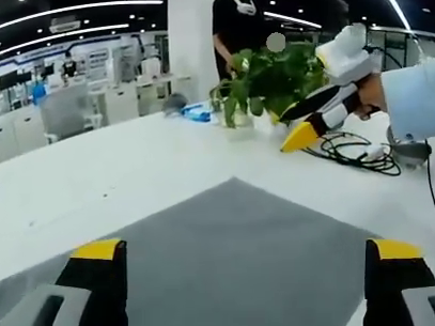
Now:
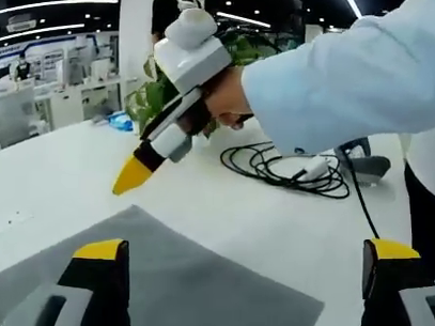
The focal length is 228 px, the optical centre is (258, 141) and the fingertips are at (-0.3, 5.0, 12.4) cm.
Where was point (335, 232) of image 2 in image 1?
[393, 199]
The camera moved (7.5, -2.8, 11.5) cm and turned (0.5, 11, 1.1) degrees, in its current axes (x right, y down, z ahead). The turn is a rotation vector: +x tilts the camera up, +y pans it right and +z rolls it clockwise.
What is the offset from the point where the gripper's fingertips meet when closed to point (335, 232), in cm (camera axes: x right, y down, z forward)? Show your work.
Same point in image 1: (393, 199)
Lens distortion: large, but it mostly cancels out here
Corrected for the turn = (393, 199) rotated by (-0.5, -11, -1.1) degrees = (341, 194)
Shift in y = 194 - 232 = -38 px
Pixels from centre = 194 - 141 = 53 px
Depth = (focal length * move down - pixels from centre * move ahead) / shift = (228 * (-2.8) - 53 * 11.5) / (-38) = (-638.4 - 609.5) / (-38) = -1247.9 / (-38) = 32.8 cm
Right of the camera ~ 12.2 cm
Down from the camera ~ 14.6 cm
Offset = (right, down, depth) - fingertips = (12.2, 14.6, 32.8) - (-0.3, 5.0, 12.4) = (12.5, 9.6, 20.4) cm
Between the fingers? no
